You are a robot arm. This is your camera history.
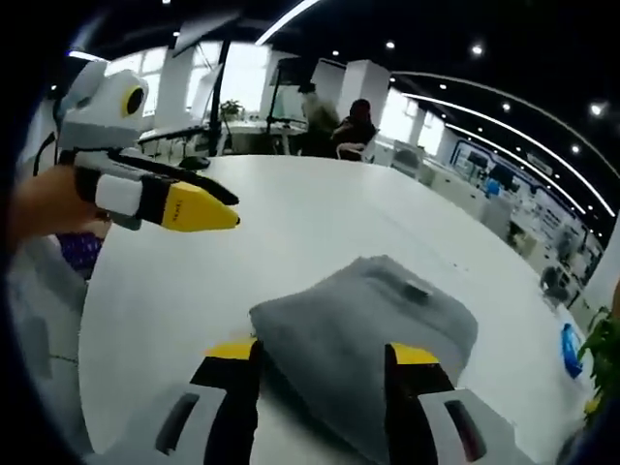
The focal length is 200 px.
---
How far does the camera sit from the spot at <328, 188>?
Approximately 517 millimeters.
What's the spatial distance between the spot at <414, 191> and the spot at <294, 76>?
Around 1518 millimeters, point to point.
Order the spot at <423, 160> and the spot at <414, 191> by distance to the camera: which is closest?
Looks like the spot at <414, 191>.
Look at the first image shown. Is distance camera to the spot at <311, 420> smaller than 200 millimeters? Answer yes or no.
Yes
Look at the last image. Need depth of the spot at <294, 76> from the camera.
It's about 1328 millimeters away.
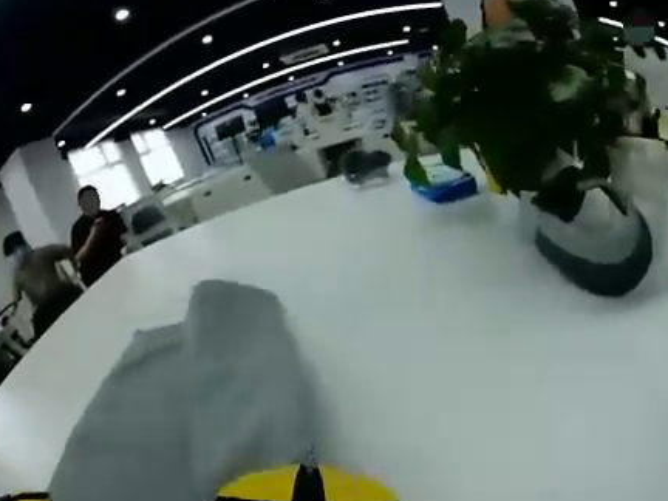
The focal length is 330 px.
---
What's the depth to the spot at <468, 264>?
Looks like 349 millimeters.
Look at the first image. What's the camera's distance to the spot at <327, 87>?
Roughly 3347 millimeters from the viewpoint.
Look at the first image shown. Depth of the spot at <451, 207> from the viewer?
It's about 734 millimeters away.
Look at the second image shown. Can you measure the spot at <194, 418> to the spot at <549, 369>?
Approximately 290 millimeters.
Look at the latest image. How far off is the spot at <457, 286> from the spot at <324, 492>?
That's roughly 276 millimeters.
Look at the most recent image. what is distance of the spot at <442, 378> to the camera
It's roughly 217 millimeters from the lens.
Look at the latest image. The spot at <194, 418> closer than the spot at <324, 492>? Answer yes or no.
No
